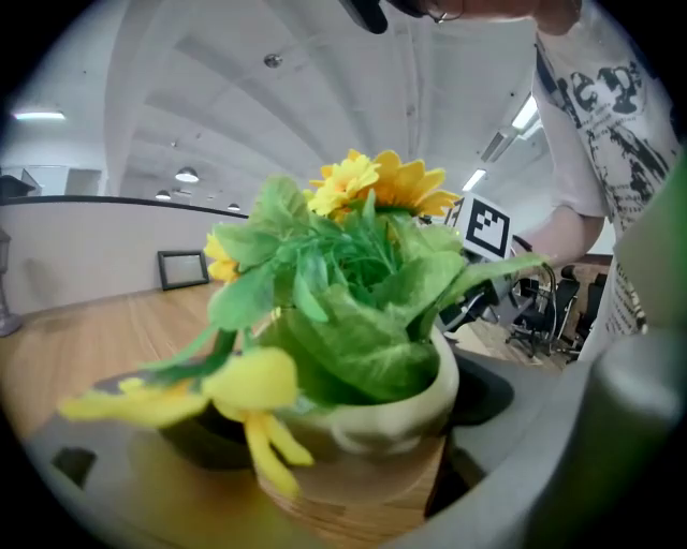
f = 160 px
**Tell me how far it is between pixel (469, 168) and pixel (257, 152). In metres, please.**
around 5.69 meters

**From where the camera stands, is pixel (413, 204) or pixel (425, 148) closer?**
pixel (413, 204)

**Does pixel (469, 168) sit beyond the 1 meter mark from the camera?**
yes

**Roughly how far is pixel (275, 154) from pixel (425, 148) in the actual scene? In metres, please.**
around 3.99 meters

**Quick one: depth of pixel (276, 143)? In metres, please.**
around 3.34 meters

